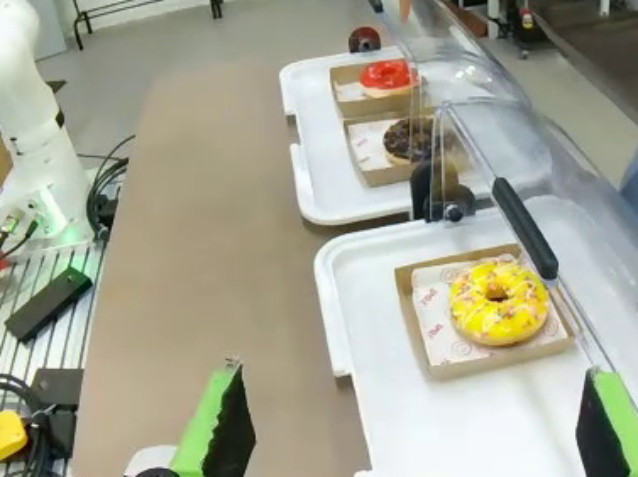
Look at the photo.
<question>To grab the cardboard tray near x=505, y=357, should the gripper move toward the left or right side of the image?</question>
<answer>Right.</answer>
<question>Suppose the right side of the image were blacked out. Would the part of the cardboard box near x=466, y=357 be hidden?</question>
<answer>Yes.</answer>
